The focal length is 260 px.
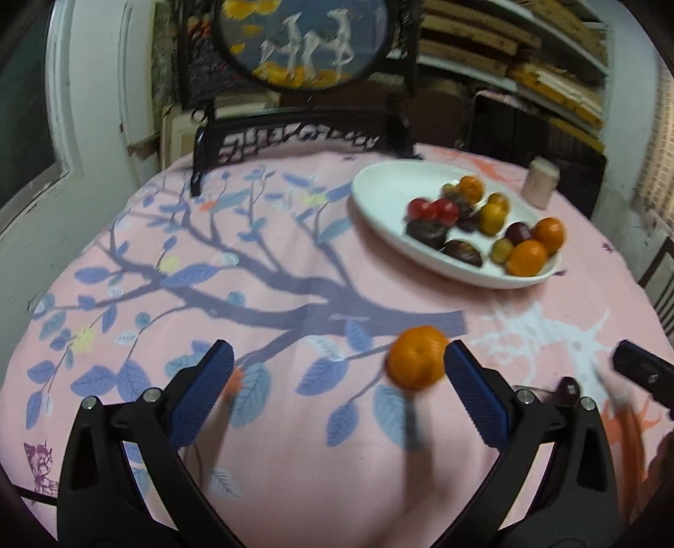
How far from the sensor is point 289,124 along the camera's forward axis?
376mm

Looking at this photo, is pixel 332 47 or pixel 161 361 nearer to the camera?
pixel 161 361

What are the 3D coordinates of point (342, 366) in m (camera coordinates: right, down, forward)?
(0.003, 0.061, 0.152)

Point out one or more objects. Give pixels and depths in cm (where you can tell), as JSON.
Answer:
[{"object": "loose mandarin", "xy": [417, 356], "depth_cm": 13.4}, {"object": "drink can", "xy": [541, 184], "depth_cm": 35.1}, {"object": "white oval plate", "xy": [379, 186], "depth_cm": 31.1}, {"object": "round deer screen", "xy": [303, 42]}]

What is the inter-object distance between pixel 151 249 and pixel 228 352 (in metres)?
0.203

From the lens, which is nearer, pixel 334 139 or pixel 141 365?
pixel 141 365

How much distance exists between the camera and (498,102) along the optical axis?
78.9cm

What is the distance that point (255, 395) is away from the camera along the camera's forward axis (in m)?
0.134

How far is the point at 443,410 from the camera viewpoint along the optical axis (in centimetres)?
13.1

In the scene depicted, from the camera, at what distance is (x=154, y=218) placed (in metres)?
0.274

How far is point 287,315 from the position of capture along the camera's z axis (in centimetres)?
18.0

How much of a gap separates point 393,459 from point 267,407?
3.00 inches

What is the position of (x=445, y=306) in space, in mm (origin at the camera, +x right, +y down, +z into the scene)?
(86, 31, 193)

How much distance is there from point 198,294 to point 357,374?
0.138m

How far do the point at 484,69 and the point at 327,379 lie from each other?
1.343 m

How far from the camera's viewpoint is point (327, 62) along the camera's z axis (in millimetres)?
323

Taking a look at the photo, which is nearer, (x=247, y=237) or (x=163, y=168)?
(x=247, y=237)

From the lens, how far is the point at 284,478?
3.88 inches
